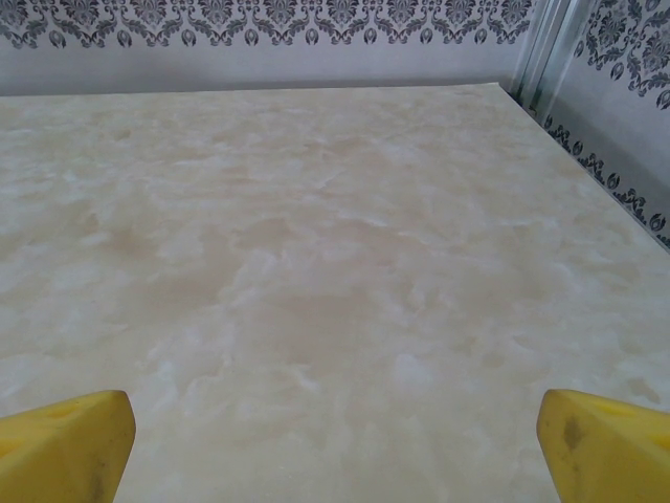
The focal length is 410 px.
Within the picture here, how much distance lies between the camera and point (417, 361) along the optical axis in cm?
20.1

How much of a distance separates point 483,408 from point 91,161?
31.7 cm

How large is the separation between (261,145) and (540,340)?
25.0 cm

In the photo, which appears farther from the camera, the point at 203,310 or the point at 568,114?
the point at 568,114

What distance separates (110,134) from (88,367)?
0.228 m

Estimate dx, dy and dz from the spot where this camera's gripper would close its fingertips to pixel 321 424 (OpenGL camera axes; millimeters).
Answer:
(-6, -37, -83)

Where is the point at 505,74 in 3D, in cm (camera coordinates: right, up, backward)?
(19.1, 20.4, -46.0)

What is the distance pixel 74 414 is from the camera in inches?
3.05

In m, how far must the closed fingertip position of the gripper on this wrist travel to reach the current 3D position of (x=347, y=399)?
0.096

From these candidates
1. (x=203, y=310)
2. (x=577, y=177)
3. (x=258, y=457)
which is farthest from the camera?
(x=577, y=177)

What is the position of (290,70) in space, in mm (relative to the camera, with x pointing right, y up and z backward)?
(-47, 195, -431)

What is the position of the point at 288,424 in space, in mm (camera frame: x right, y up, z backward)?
(-20, -72, -176)

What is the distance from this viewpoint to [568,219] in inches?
11.20

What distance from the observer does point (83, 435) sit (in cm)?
7.6

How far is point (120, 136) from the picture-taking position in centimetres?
34.1

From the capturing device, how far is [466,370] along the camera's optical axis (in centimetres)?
19.8

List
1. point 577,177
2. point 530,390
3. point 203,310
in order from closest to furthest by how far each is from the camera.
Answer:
point 530,390
point 203,310
point 577,177

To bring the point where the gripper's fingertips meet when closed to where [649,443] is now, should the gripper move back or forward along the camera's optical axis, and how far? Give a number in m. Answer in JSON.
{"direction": "back", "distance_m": 0.026}

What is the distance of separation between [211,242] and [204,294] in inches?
1.67

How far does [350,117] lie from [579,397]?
338 millimetres

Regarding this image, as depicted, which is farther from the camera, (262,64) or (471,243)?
(262,64)

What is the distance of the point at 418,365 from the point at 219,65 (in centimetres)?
36.5

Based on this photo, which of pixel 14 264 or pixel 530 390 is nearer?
pixel 530 390

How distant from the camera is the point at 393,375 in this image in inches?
7.66

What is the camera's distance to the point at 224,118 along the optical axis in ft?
1.208

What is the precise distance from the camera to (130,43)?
1.286 ft

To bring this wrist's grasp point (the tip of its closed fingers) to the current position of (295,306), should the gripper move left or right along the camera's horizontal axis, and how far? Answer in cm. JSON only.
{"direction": "left", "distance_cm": 2.2}
